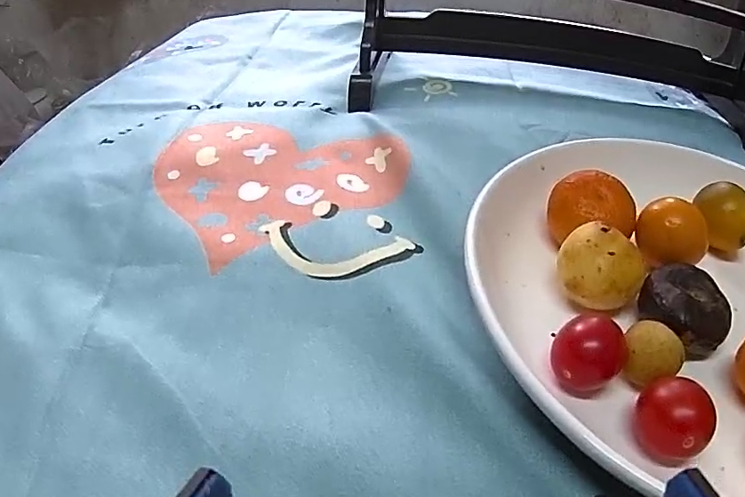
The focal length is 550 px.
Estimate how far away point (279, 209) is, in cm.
27.7
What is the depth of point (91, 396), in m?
0.18
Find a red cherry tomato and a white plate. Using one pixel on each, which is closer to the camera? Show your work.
Red cherry tomato: pixel (590, 349), depth: about 19.1 cm
White plate: pixel (516, 293), depth: about 23.7 cm
Depths: 19.1 < 23.7
Closer to the camera: red cherry tomato
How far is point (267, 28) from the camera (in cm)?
51.8
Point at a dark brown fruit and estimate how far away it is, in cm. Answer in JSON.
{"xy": [679, 297], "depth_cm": 21.6}
